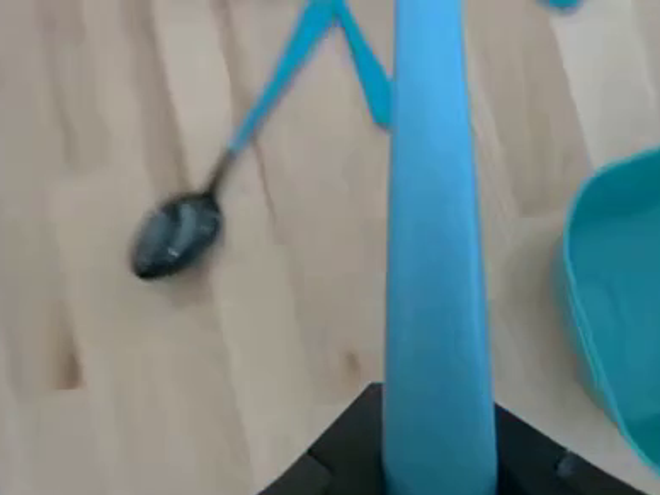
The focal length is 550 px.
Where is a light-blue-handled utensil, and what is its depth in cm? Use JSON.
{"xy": [436, 240], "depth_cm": 7.8}
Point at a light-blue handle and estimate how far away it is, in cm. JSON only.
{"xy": [438, 409], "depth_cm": 7.1}
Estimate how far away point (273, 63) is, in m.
0.337
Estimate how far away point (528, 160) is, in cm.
31.9
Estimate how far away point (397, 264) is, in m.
0.077
